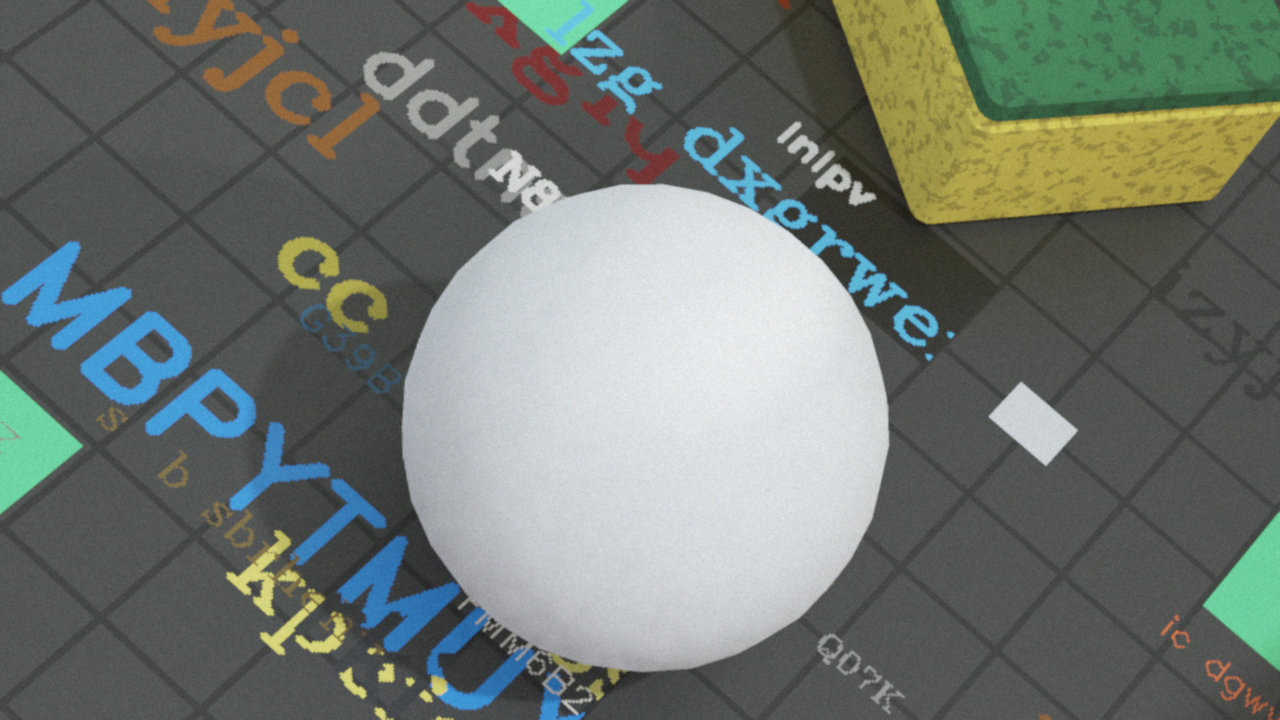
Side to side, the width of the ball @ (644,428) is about 65 millimeters.
